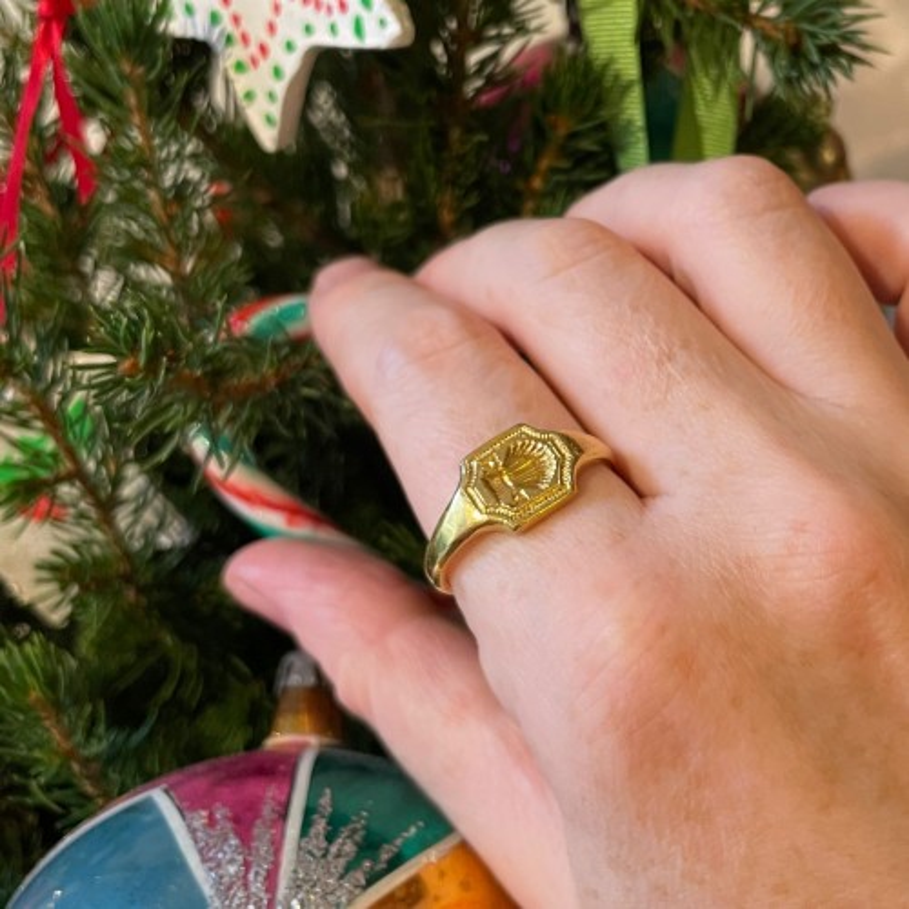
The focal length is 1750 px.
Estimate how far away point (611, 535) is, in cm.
16.9
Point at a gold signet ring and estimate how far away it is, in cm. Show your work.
Pixel: (509, 489)
Endpoints: (424, 562), (582, 433)
Size in the image = √((582 - 424)² + (562 - 433)²) = 204 px
True size ≈ 2.0 cm
Depth = focal length × true size / size in the image = 1750 × 2.0 / 204 = 17.2 cm
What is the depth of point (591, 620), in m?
0.164
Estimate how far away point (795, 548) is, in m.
0.168
